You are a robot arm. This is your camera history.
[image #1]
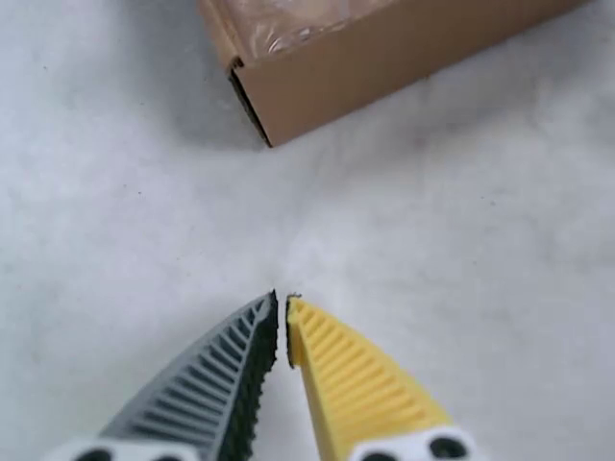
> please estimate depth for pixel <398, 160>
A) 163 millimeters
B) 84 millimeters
A)
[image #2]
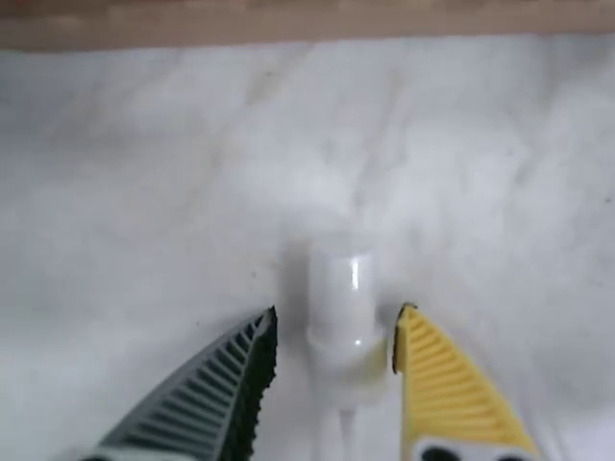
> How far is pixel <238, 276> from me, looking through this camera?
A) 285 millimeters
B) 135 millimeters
B)
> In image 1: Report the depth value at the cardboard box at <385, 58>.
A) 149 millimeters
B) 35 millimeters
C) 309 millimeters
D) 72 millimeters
A)
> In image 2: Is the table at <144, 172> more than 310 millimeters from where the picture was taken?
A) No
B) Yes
A)
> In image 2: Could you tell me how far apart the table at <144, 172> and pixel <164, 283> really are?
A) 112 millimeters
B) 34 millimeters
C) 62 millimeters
B)
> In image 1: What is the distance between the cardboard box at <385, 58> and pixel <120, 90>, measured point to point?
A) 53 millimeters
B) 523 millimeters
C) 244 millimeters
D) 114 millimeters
D)
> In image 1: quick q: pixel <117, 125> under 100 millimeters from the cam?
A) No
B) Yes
A)
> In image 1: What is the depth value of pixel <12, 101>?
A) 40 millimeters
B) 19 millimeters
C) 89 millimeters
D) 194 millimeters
D)
